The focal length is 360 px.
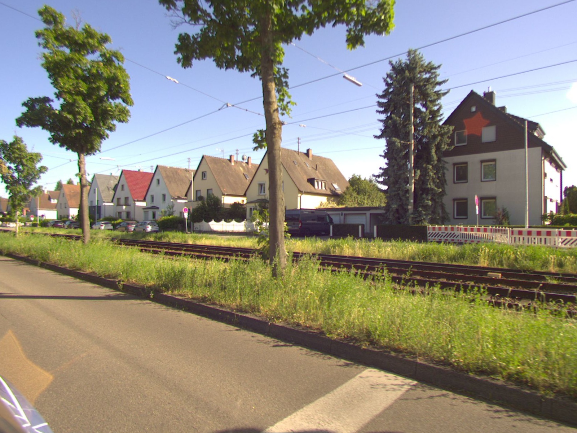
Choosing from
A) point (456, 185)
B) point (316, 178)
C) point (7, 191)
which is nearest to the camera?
point (7, 191)

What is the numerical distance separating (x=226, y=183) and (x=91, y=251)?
39.8 metres

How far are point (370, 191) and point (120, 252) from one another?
117 feet

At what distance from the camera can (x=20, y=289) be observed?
8.00 m

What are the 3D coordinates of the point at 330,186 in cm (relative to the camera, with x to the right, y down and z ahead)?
(535, -375, 4543)

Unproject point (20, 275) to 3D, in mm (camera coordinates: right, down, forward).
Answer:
(-7431, 1589, 10150)

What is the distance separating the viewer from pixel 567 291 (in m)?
7.31

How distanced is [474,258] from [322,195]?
3166 cm

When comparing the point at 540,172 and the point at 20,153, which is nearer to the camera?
the point at 20,153

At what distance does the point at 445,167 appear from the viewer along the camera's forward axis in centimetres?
2598

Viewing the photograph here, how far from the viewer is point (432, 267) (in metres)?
11.3

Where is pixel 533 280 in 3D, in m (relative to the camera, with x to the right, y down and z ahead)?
(5.72, 1.46, 8.30)

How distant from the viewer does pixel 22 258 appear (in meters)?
13.7

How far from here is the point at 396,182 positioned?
26493mm

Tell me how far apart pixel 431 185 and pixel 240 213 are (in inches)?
980

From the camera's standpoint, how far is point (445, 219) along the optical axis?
25.7 m

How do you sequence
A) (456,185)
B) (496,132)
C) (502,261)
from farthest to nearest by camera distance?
(456,185)
(496,132)
(502,261)

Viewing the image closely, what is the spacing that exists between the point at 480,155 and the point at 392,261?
61.8ft

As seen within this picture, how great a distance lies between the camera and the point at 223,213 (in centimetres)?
4361

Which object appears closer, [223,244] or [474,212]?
[223,244]

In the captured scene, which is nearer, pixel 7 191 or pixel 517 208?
pixel 7 191

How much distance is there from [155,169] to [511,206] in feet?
174

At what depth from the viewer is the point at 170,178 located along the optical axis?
2405 inches
